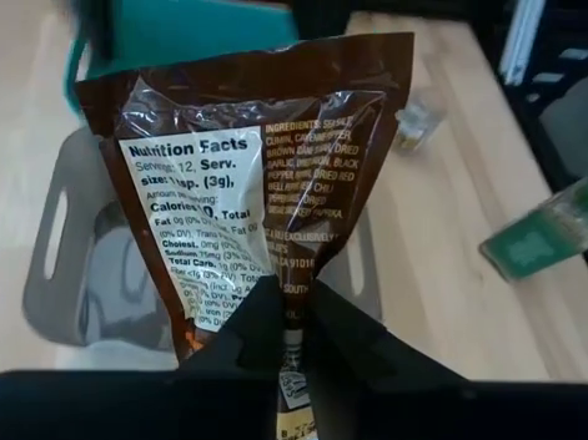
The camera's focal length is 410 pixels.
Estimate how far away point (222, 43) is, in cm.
37.4
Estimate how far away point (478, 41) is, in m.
0.529
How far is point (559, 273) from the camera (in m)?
0.373
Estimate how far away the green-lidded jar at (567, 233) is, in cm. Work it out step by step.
Real span ≈ 4.7 cm
Opposite edges: (552, 197), (577, 254)
Span in the image = √((577 − 552)² + (254 − 197)²) = 62 px
Distance = focal length × real span / span in the image = 410 × 4.7 / 62 = 31.1 cm
